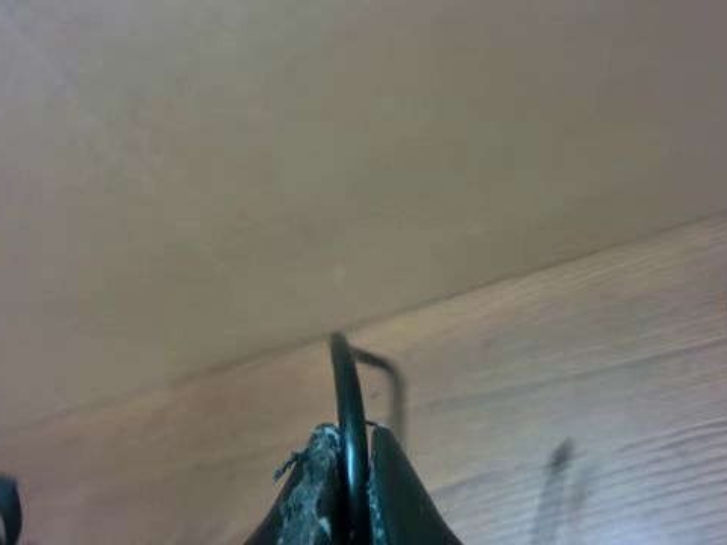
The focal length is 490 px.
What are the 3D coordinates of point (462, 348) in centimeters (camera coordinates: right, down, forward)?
(13.2, 10.2, 65.3)

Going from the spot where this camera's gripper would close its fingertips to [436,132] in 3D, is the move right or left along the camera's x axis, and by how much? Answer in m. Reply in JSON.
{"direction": "right", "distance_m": 0.080}

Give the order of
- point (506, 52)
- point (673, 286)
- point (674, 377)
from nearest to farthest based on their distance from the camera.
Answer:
point (506, 52) → point (674, 377) → point (673, 286)

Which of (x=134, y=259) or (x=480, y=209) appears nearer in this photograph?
(x=480, y=209)

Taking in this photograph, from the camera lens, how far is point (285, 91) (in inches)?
19.78

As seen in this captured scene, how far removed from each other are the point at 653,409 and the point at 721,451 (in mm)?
66

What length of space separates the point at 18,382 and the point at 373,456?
3.285ft

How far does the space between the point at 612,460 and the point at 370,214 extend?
378 mm

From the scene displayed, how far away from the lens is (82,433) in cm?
88.0

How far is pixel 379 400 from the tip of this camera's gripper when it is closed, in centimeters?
58.0

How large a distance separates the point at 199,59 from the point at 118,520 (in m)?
0.65

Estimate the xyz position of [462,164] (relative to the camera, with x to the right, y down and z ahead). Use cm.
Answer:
(11.4, -12.5, 56.5)

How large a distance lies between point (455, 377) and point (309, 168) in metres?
0.32

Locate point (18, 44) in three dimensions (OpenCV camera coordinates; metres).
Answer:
(-0.329, -0.218, 0.464)

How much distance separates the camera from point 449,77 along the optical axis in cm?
49.5

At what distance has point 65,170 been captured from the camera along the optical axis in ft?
1.84

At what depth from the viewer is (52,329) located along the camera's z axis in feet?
2.50

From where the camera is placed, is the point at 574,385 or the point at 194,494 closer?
the point at 574,385

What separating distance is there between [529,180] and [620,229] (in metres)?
0.16

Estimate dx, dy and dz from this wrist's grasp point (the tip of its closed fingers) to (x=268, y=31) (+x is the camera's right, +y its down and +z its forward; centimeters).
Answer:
(-8.9, -26.2, 36.5)

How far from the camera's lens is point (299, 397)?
72.1cm

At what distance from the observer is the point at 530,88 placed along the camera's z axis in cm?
50.3

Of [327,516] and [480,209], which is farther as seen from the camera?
[480,209]

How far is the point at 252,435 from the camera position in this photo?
0.71 meters

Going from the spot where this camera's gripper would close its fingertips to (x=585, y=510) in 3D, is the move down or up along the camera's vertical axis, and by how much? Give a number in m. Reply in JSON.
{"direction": "down", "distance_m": 0.198}

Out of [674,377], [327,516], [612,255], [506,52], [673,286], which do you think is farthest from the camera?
[612,255]

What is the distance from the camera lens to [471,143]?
0.55 meters
